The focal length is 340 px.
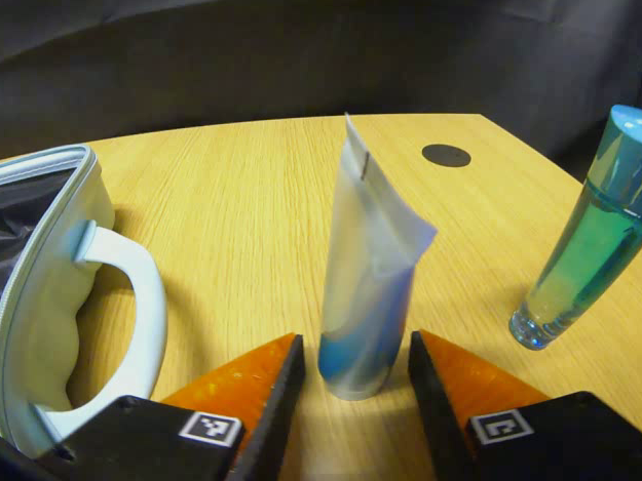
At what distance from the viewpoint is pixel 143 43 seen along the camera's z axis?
276mm

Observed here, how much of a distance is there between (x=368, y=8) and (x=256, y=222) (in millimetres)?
307

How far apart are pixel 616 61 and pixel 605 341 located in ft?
1.927

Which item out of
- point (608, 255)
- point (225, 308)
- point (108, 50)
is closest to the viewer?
point (608, 255)

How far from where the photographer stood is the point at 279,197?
25.8 cm

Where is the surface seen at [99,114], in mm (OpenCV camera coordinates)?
(-308, -174, 332)

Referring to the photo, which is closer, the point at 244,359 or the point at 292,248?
the point at 244,359

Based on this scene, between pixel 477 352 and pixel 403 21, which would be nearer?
pixel 477 352

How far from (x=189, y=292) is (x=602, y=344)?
0.263m

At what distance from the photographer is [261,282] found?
194 mm

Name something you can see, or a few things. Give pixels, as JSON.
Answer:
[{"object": "upright tube", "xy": [366, 287]}, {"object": "open suitcase", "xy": [6, 287]}]

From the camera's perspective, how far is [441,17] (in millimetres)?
292

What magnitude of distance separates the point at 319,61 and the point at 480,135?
0.224 metres

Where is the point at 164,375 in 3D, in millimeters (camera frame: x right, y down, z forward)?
(-84, 83, 145)

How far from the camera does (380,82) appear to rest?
0.362 m

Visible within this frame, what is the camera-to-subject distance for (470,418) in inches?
2.65

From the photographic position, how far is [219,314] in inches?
6.99

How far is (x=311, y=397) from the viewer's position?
0.139 metres
